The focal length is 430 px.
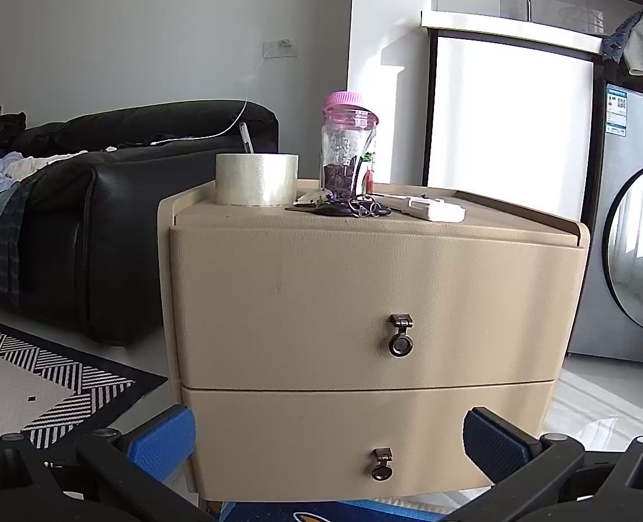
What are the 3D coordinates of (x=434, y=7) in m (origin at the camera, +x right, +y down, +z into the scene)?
(0.383, -0.894, 1.254)

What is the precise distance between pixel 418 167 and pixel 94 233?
0.920 meters

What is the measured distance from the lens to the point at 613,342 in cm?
101.6

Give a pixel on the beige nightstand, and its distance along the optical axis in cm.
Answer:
(375,266), 37.0 cm

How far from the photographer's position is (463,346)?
39.6 cm

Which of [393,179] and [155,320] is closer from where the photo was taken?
[155,320]

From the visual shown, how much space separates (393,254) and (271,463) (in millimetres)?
251

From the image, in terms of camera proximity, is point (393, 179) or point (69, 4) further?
point (69, 4)

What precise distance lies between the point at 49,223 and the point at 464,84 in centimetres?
115.3

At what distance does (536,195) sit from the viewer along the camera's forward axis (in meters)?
1.058

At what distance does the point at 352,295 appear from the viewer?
374 millimetres

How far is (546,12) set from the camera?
138.5cm

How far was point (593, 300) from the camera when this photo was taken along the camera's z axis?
3.334 ft

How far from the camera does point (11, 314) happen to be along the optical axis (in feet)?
3.792

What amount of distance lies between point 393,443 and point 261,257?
0.239 metres

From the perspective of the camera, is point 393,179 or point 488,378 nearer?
point 488,378

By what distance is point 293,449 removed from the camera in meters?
0.408

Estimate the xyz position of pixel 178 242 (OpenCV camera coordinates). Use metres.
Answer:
(-0.124, -0.018, 0.355)
